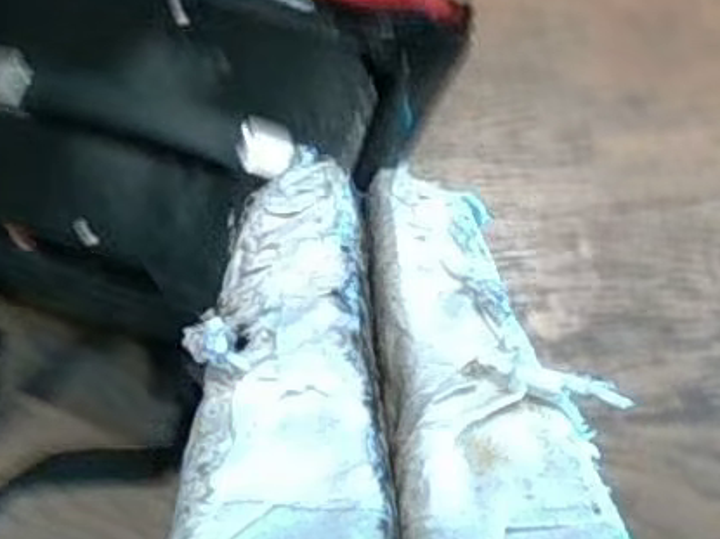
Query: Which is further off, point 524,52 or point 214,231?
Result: Farther: point 524,52
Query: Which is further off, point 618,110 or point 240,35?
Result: Farther: point 618,110
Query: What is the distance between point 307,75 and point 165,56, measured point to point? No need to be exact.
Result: Somewhere around 0.08 metres.
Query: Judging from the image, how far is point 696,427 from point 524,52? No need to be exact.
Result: About 0.28 metres.
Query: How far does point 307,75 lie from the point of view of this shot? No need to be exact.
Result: Somewhere near 0.63 metres.
